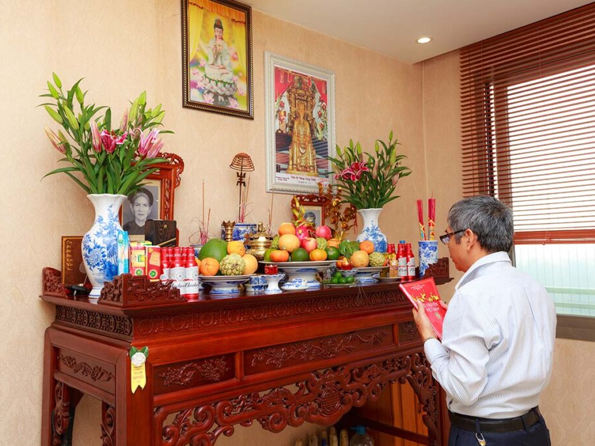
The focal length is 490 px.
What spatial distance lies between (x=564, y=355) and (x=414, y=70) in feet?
7.64

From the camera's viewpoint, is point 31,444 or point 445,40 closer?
point 31,444

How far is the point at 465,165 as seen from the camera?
367cm

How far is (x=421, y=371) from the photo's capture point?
2.50 meters

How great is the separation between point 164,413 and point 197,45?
1.85 m

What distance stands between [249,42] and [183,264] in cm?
156

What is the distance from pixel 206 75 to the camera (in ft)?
8.63

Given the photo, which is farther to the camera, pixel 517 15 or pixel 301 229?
pixel 517 15

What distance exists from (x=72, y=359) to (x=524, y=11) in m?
3.17

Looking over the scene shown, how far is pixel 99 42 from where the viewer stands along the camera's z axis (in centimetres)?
230

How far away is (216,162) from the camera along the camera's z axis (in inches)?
106

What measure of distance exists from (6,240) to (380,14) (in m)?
2.39

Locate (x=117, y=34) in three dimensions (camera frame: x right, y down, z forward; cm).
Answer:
(-86, -90, 236)

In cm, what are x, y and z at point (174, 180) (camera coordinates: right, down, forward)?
(-60, -21, 242)

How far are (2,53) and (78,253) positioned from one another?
0.88 meters

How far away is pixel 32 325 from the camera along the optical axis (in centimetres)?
205

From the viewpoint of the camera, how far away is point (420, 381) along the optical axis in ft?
8.19

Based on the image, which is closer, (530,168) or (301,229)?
(301,229)

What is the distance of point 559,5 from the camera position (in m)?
3.04

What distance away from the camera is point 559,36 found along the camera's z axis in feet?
10.5

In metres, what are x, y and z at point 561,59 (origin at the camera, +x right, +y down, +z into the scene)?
(1.72, -1.07, 3.22)
